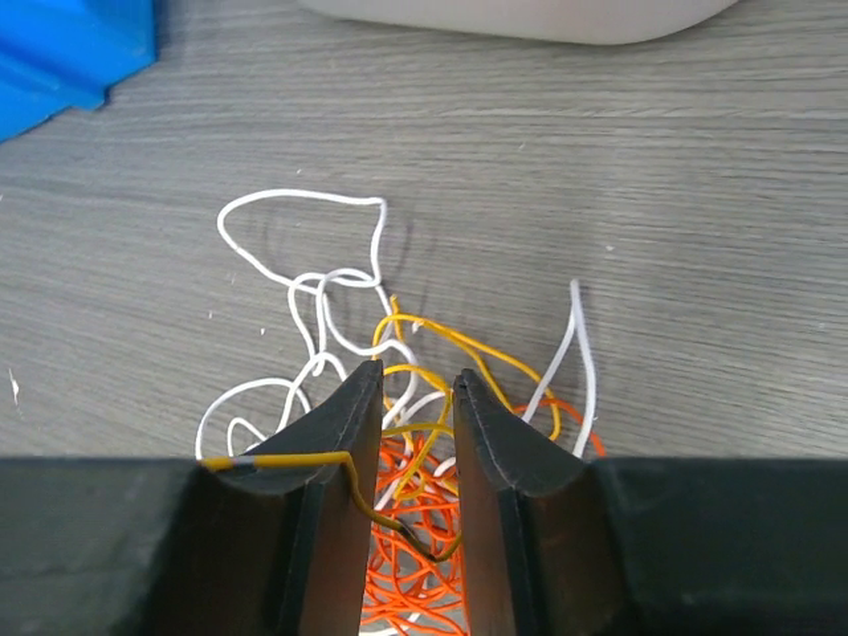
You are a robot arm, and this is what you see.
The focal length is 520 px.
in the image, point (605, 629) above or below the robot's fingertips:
Below.
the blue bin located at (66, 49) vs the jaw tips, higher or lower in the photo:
Higher.
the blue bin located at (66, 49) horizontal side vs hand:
Left.
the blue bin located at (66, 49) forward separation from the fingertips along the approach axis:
18.7 centimetres.
